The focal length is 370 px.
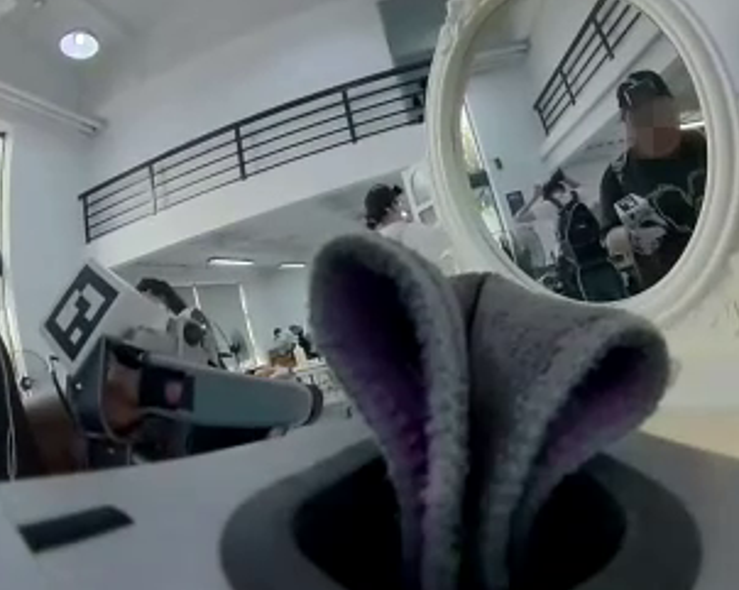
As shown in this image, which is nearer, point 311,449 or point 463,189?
point 311,449

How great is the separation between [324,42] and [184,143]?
2.259 m

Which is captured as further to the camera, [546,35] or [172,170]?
[172,170]

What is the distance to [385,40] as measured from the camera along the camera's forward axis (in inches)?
162.47

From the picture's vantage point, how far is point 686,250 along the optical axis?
37.7cm

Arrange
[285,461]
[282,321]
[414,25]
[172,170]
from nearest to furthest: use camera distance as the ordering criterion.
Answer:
[285,461]
[414,25]
[172,170]
[282,321]

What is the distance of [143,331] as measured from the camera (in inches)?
9.93

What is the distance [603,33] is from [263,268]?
588.8 centimetres

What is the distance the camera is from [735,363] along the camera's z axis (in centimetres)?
33.5

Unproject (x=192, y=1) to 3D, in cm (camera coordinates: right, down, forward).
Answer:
(-268.8, -379.0, 407.9)

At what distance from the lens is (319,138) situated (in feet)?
14.352

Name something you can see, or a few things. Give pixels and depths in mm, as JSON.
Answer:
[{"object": "railed balcony", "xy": [260, 155], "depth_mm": 4506}]

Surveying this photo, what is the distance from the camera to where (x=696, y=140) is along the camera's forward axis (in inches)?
13.42

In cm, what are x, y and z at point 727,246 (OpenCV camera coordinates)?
(44.1, -4.3, 32.3)

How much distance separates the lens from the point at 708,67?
0.276 meters

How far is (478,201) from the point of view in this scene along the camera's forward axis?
0.691 m

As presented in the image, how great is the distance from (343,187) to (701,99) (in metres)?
4.114

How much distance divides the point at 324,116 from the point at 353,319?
15.850 feet
